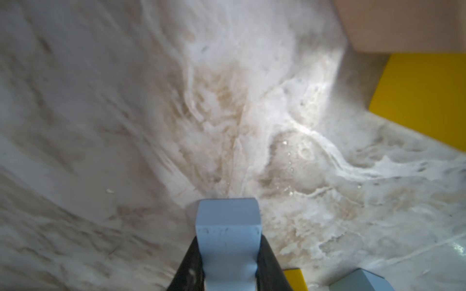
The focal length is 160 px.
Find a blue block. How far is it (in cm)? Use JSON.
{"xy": [228, 225], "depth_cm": 7.0}
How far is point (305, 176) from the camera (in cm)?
7.6
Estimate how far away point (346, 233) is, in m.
0.096
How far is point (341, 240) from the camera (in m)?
0.099
